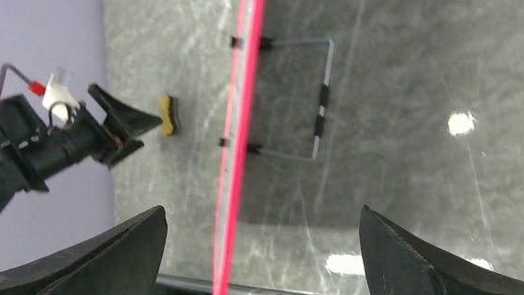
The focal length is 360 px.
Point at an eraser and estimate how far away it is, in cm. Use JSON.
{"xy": [169, 114], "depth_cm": 66.2}
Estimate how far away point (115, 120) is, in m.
0.554
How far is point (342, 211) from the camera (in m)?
0.430
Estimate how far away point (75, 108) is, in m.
0.543
